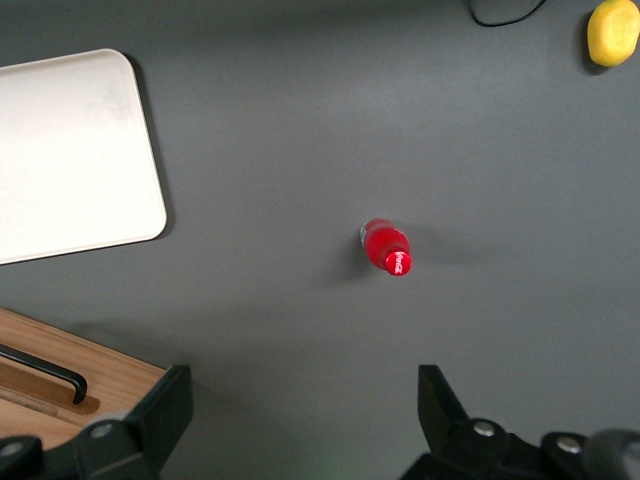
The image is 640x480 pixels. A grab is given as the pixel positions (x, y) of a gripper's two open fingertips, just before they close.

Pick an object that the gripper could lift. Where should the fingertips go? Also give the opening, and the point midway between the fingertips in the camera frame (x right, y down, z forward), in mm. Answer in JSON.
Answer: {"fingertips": [[367, 262], [416, 243]], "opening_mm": 56, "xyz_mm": [73, 13, 419]}

